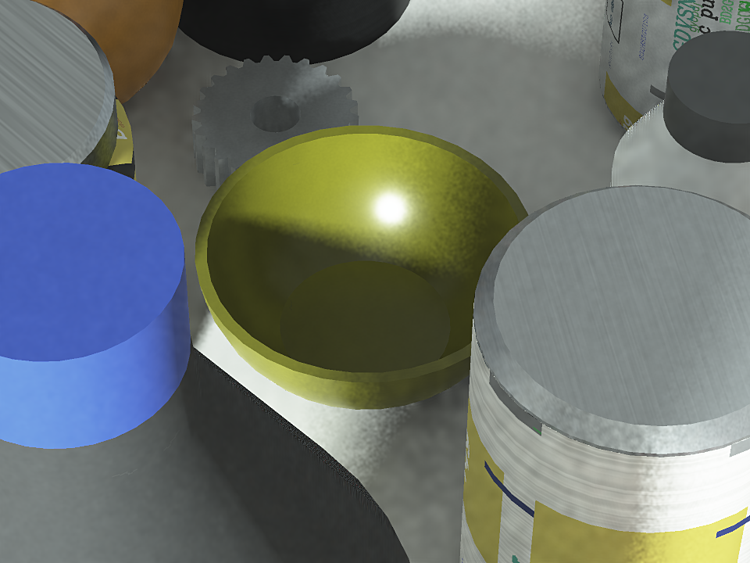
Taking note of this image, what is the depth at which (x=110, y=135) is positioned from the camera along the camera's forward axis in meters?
0.59

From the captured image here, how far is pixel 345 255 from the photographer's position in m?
0.71

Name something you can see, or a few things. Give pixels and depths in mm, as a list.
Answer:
- bowl (354, 262): 711 mm

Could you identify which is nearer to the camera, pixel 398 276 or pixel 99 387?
pixel 99 387

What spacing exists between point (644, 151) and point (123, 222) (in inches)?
13.11

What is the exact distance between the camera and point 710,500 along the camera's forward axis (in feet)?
1.83

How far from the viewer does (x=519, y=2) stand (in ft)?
2.57

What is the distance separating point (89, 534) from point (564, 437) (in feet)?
0.80

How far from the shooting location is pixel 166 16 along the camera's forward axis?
0.72 metres

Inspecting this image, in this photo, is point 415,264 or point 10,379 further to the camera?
point 415,264

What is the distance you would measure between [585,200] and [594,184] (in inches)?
6.04

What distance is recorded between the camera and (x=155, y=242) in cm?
30.6

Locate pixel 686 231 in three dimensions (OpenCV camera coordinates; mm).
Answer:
(67, -11, 577)

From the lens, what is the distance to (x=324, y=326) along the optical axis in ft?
2.29

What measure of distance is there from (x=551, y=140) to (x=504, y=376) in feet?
0.66

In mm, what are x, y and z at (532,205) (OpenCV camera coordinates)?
(43, -21, 730)

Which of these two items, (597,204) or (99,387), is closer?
(99,387)

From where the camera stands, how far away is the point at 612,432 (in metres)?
0.54
